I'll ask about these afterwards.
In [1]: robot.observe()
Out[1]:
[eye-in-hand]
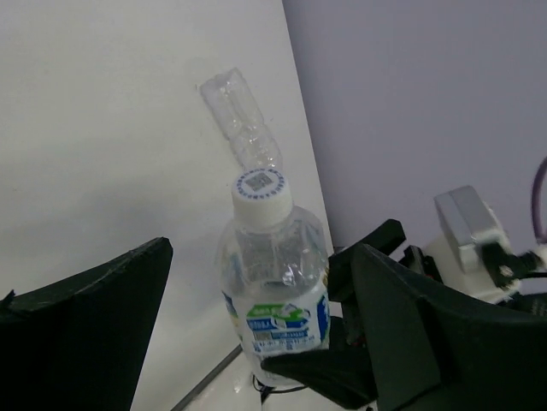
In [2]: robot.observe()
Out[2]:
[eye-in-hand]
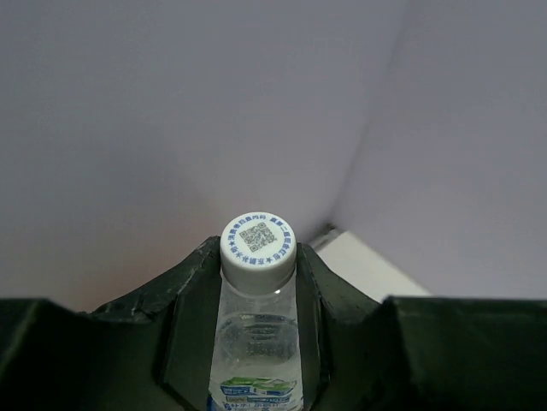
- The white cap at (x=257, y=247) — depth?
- Looks like 4.7 inches.
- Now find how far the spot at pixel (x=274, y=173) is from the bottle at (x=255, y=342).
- Looks like 16.7 inches.
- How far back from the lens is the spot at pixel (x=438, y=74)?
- Its depth is about 22.3 inches.
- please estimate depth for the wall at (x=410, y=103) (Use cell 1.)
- Estimated at 25.3 inches.
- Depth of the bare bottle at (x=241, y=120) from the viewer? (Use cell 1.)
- About 21.5 inches.
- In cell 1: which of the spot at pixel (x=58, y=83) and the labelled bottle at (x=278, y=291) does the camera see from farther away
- The spot at pixel (x=58, y=83) is farther.
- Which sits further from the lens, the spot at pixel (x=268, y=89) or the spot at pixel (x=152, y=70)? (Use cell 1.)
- Probably the spot at pixel (x=268, y=89).
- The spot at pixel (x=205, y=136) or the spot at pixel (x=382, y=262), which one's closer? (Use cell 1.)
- The spot at pixel (x=382, y=262) is closest.
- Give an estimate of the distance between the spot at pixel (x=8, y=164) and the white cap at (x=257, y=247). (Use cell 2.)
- The distance is about 9.8 inches.
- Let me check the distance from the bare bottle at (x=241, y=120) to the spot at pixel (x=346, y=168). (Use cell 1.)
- Somewhere around 12.4 inches.
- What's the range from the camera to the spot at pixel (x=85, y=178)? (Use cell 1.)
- The depth is 14.0 inches.
